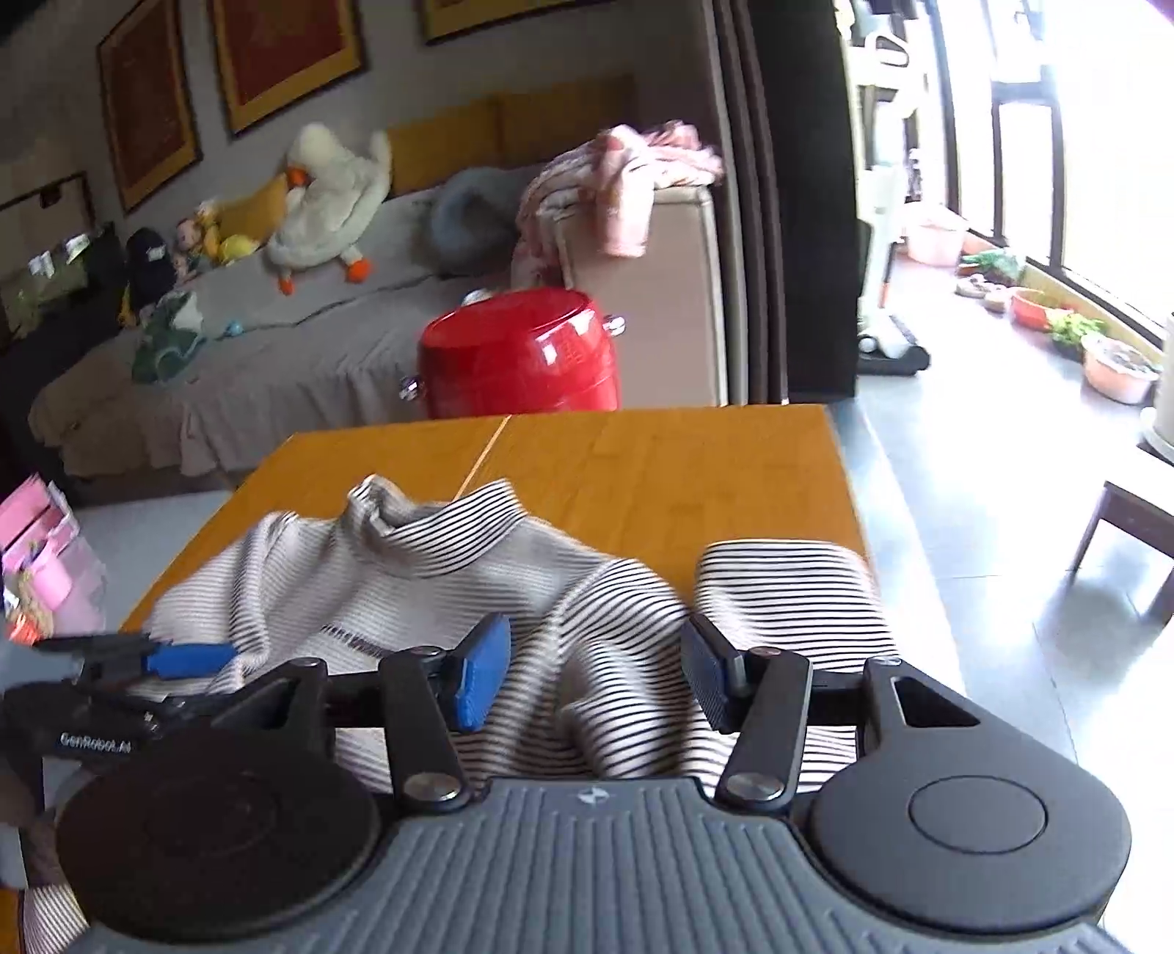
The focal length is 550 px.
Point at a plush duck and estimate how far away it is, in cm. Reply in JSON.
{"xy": [336, 187], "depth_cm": 142.3}
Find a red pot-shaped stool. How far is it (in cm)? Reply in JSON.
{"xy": [515, 352], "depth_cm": 59.7}
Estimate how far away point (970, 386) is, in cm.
143.3
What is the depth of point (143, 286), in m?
1.67
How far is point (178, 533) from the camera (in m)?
0.66
